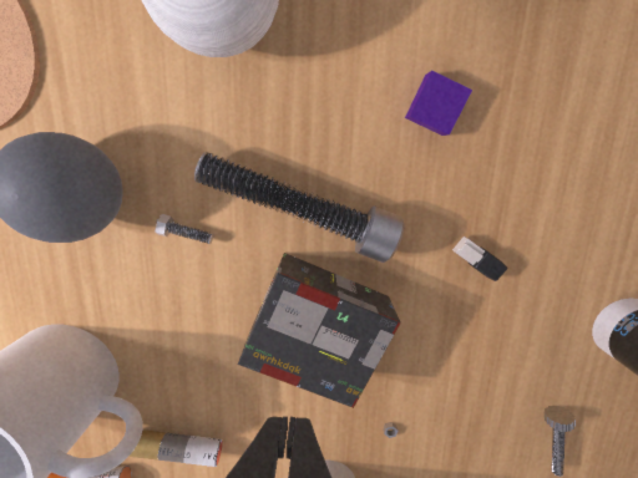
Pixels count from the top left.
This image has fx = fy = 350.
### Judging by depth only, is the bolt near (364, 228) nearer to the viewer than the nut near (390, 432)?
yes

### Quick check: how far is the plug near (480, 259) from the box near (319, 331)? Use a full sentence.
The Euclidean distance from the plug near (480, 259) to the box near (319, 331) measures 113 mm.

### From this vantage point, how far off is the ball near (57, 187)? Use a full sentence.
The depth of the ball near (57, 187) is 171 mm.

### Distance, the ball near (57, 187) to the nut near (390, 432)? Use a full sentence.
From the ball near (57, 187) to the nut near (390, 432) it is 274 mm.

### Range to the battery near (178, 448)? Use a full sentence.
Judging by eye, the battery near (178, 448) is 261 mm from the camera.

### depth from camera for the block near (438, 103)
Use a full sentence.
The range from the camera to the block near (438, 103) is 201 mm.

